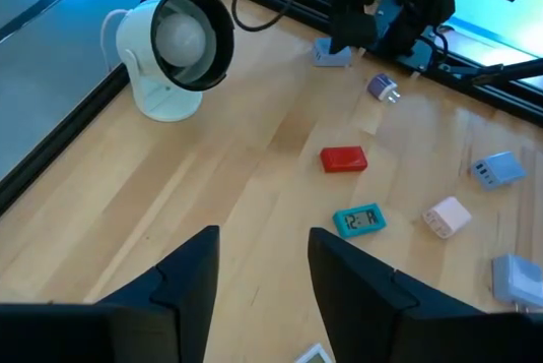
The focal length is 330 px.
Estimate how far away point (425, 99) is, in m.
0.582
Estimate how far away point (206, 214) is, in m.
0.430
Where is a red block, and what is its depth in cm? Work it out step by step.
Pixel: (343, 159)
Opposite edges: (322, 160), (366, 158)
Apparent size = sqrt((366 - 322)**2 + (160 - 158)**2) = 44 px
Real size ~ 6.6 cm
Depth = focal length * real size / apparent size = 330 * 6.6 / 44 = 49.5 cm
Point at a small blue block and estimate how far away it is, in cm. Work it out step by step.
Pixel: (498, 170)
Opposite edges: (492, 156), (502, 184)
Apparent size = sqrt((502 - 492)**2 + (184 - 156)**2) = 30 px
Real size ~ 4.5 cm
Depth = focal length * real size / apparent size = 330 * 4.5 / 30 = 49.5 cm
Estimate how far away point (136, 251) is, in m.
0.396
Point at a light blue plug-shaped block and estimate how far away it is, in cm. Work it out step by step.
Pixel: (519, 283)
Opposite edges: (519, 257), (519, 305)
Apparent size = 305 - 257 = 48 px
Real size ~ 6.1 cm
Depth = focal length * real size / apparent size = 330 * 6.1 / 48 = 41.9 cm
